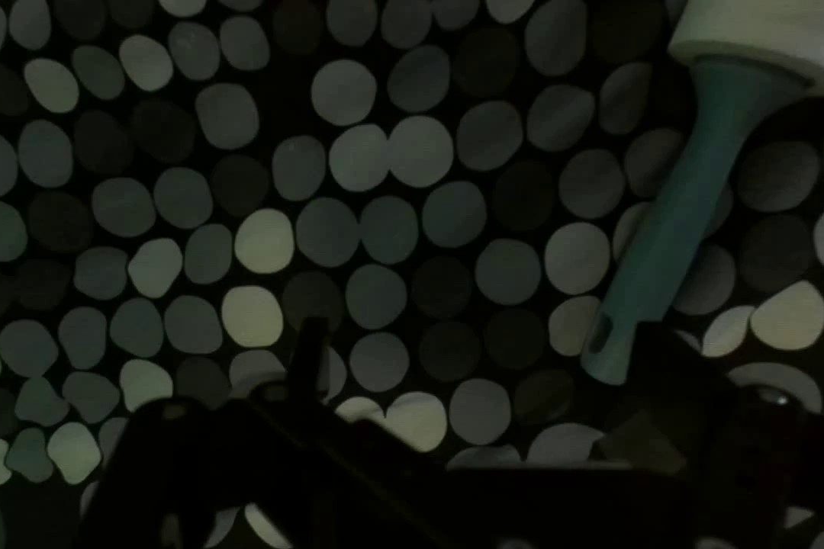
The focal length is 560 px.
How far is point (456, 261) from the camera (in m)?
0.251
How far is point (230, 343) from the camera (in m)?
0.266
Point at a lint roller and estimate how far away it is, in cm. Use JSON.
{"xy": [767, 50], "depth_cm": 18.9}
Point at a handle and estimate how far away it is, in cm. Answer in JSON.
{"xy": [746, 88], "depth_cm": 20.5}
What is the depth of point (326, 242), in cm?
25.5
